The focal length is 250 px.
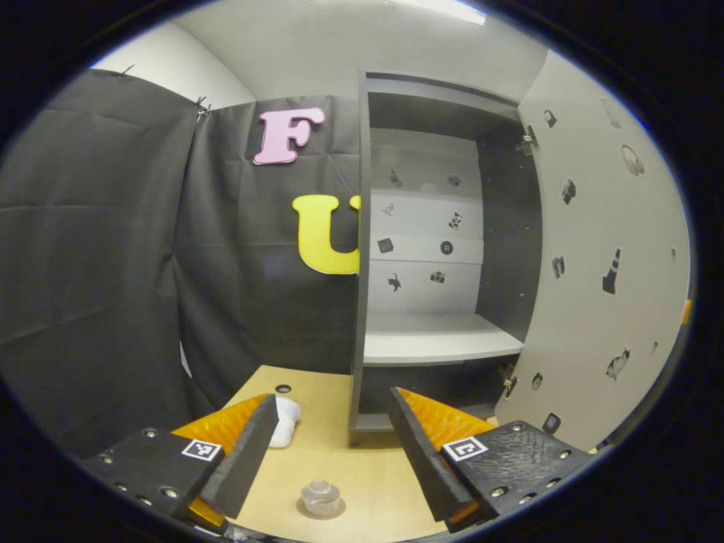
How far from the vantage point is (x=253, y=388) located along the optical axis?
74.5 cm

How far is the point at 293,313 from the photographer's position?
892mm

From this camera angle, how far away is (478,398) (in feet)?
1.761

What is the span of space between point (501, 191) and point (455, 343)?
19.10 inches

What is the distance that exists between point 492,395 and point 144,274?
122.7 centimetres

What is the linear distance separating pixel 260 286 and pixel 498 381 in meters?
0.891

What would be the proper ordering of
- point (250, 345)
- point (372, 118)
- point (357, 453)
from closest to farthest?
point (357, 453) < point (372, 118) < point (250, 345)

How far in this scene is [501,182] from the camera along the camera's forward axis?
0.566 meters

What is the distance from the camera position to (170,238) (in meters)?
0.755

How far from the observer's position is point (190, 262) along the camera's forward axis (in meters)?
0.818

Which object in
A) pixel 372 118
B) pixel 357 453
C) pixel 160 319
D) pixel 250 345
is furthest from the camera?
pixel 250 345

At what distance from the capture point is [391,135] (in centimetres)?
66.7

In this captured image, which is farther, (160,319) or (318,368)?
(318,368)

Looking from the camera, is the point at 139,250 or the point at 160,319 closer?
the point at 139,250

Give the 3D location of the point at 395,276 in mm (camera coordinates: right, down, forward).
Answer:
(102, 17, 725)

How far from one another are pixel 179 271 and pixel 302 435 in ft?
2.820

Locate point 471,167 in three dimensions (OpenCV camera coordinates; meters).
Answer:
(0.379, -0.393, 0.682)

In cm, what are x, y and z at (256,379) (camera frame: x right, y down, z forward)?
(-41.2, 49.6, 80.7)

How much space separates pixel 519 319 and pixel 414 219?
0.439m

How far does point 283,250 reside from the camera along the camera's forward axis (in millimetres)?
869

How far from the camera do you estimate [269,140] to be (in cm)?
85.3

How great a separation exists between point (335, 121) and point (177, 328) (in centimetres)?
123.2

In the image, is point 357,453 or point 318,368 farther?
point 318,368
